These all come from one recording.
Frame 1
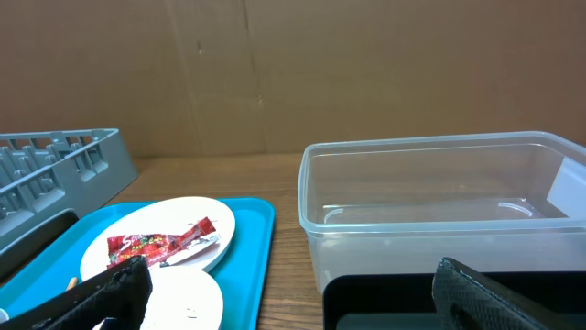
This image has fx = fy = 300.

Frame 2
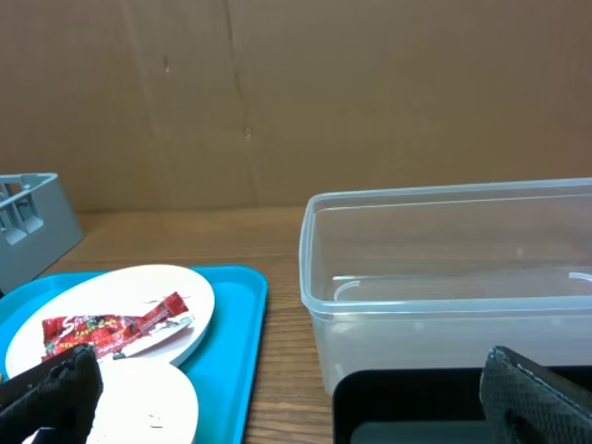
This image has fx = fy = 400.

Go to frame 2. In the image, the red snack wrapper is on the left.
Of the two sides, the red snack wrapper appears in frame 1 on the left.
